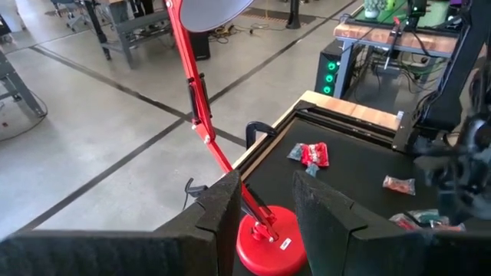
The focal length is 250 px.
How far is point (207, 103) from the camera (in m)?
0.422
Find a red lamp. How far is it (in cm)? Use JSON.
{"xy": [270, 244], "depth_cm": 48.2}
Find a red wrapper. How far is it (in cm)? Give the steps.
Position in the image: (314, 152)
Endpoints: (301, 154), (327, 154)
Apparent size = 327 − 301 = 26 px
Real size ≈ 6.9 cm
Depth = focal length × real size ÷ apparent size = 250 × 6.9 ÷ 26 = 66.3 cm
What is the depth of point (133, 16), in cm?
330.6
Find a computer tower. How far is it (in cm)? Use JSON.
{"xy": [200, 52], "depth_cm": 340.6}
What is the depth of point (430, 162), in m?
0.426
